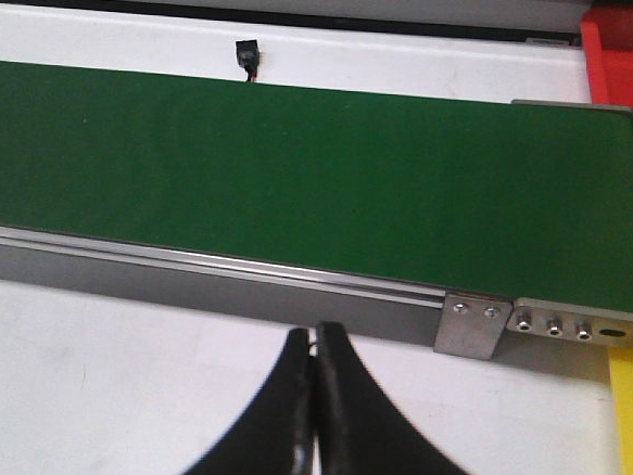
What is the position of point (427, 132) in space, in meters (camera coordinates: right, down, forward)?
(0.072, -0.068, 0.345)

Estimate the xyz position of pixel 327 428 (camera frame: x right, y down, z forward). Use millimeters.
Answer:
(2, 30, 85)

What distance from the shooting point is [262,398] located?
84 millimetres

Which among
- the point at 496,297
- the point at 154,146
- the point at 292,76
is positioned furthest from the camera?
the point at 292,76

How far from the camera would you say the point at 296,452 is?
70 millimetres

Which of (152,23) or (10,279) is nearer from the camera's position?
(10,279)

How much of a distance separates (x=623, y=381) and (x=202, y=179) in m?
0.261

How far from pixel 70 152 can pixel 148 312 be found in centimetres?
11.9

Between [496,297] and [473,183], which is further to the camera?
[473,183]

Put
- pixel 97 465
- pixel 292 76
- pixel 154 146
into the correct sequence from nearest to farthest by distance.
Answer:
pixel 97 465 < pixel 154 146 < pixel 292 76

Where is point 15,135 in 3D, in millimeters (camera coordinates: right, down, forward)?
(-208, -71, 369)

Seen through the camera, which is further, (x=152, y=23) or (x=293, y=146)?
(x=152, y=23)

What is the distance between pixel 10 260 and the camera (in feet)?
1.156

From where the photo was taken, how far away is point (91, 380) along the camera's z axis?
1.103 ft

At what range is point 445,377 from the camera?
12.71 inches

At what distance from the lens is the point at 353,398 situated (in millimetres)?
83

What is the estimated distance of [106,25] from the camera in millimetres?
564

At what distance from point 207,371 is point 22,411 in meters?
0.113

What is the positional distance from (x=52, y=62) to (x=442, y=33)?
38.8cm

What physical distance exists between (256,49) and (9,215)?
275 millimetres

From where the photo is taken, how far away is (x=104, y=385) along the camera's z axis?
33.3cm

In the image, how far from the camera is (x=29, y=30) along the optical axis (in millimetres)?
569

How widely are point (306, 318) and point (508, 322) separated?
122mm
